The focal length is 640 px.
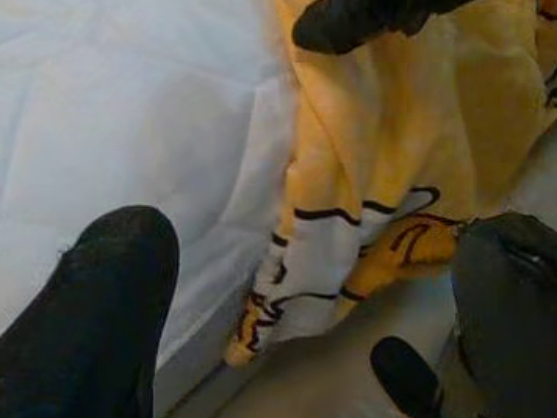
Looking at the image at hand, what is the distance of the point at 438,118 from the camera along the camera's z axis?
43.2 centimetres

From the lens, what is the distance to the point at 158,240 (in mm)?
96

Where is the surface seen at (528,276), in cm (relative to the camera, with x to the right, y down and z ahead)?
(3.2, 0.9, 8.3)

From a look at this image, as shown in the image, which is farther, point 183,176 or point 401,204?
point 401,204

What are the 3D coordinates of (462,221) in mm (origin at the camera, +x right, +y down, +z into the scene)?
(154, 11, 541)

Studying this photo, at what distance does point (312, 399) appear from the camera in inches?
34.48

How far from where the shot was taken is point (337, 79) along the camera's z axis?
0.375 meters

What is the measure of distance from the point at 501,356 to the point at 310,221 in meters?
0.319

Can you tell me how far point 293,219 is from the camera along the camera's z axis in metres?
0.400

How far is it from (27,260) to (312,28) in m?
0.195

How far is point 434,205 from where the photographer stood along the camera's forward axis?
0.510m

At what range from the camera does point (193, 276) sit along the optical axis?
375mm

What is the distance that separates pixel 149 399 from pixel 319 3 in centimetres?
28.8

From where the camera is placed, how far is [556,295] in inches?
3.02

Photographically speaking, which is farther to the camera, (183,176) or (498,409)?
(183,176)

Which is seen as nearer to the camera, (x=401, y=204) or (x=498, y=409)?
(x=498, y=409)

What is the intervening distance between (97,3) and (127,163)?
9.8cm

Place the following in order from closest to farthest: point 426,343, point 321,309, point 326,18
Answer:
point 326,18 < point 321,309 < point 426,343

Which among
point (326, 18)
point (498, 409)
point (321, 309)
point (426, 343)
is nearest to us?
point (498, 409)

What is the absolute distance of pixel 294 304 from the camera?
0.460 metres

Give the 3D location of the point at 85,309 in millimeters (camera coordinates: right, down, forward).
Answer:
(-22, 11, 73)

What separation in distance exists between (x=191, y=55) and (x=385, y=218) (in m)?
0.181

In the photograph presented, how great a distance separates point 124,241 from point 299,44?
300 millimetres
